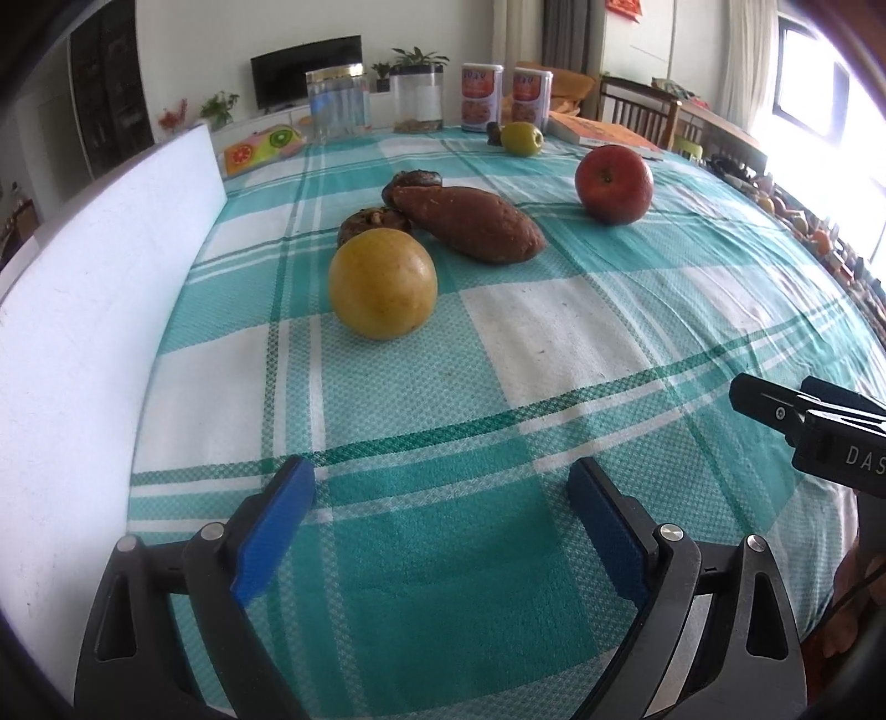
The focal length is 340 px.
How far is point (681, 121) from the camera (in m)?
1.60
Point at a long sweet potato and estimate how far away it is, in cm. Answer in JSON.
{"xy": [471, 221], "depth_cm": 17.6}
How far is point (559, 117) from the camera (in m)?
0.46
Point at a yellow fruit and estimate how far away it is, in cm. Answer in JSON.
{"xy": [382, 282], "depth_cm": 12.9}
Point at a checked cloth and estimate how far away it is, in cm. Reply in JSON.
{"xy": [554, 332], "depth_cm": 15.8}
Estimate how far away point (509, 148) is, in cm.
35.0
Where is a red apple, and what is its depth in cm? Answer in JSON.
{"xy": [612, 183], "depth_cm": 20.8}
